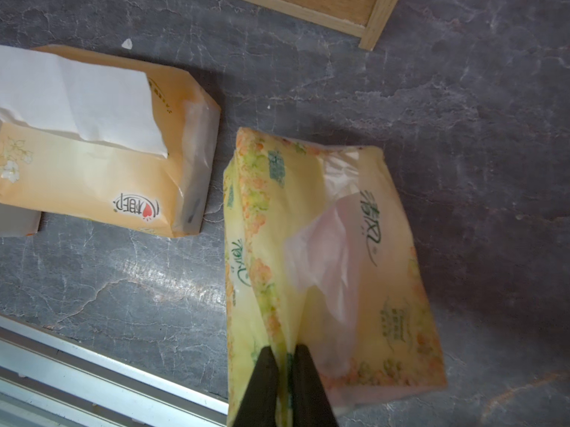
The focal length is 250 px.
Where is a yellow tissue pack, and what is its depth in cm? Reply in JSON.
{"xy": [285, 291], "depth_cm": 8.9}
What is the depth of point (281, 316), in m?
0.085
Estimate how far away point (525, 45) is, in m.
0.196
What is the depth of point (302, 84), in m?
0.203
